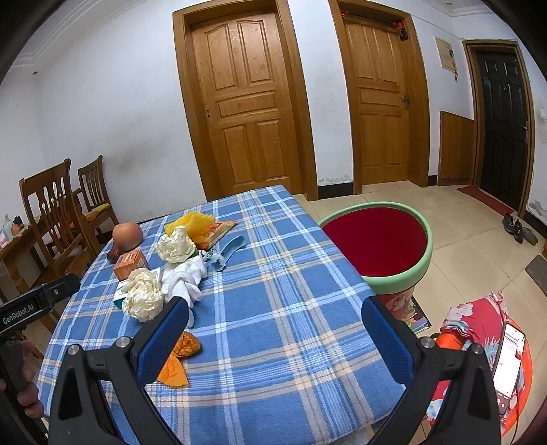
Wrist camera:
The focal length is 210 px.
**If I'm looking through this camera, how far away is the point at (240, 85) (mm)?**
1483 millimetres from the camera.

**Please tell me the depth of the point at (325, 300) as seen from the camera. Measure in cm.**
I'd say 22.8 centimetres.

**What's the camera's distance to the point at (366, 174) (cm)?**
Around 199.3 centimetres.

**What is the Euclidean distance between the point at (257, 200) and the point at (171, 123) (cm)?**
About 146.7 centimetres apart.

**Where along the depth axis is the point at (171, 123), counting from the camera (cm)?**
About 139.3 centimetres from the camera.

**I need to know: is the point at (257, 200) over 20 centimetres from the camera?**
yes

